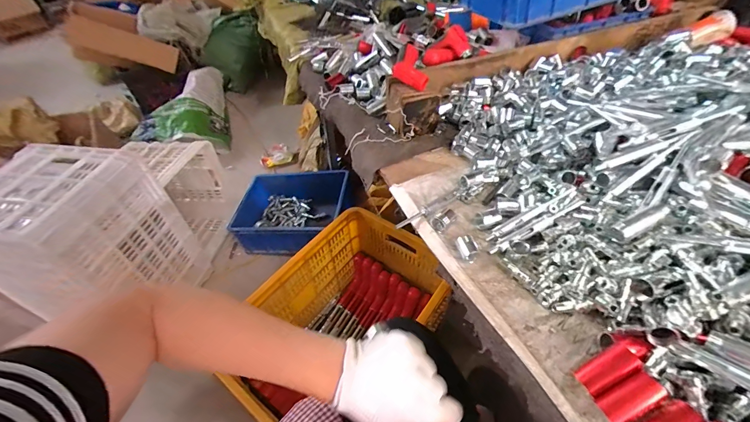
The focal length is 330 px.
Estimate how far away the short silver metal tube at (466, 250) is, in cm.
49.0
